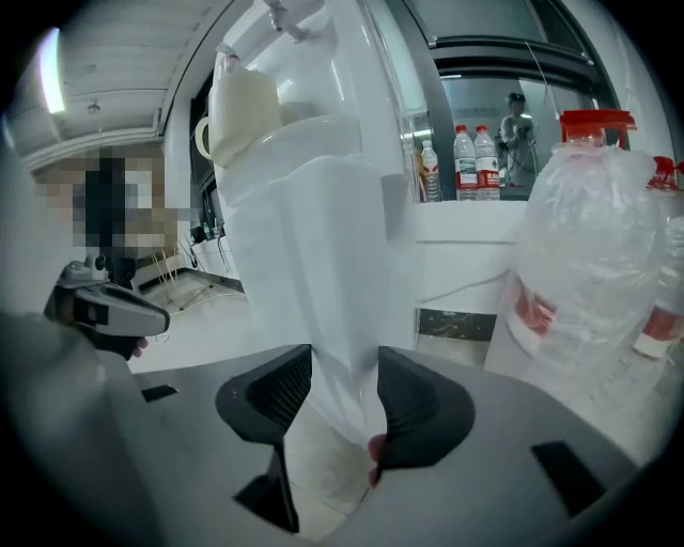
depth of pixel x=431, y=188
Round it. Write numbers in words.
fifty centimetres
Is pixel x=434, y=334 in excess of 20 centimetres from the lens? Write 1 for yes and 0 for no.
1
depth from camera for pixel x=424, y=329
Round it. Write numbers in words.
forty-four centimetres
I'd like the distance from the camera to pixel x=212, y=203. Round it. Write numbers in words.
one hundred sixty-three centimetres
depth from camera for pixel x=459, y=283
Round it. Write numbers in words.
thirty-six centimetres
